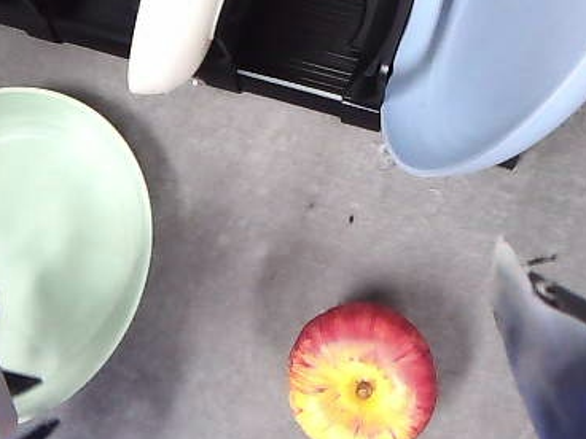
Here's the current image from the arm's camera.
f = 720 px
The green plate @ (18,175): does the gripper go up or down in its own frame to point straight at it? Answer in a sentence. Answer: In the gripper's own frame, pointing straight at the green plate @ (18,175) requires the gripper to move down.
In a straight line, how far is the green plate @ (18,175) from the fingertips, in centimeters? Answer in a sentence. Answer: Right now, the green plate is 34.8 cm from the gripper tips.
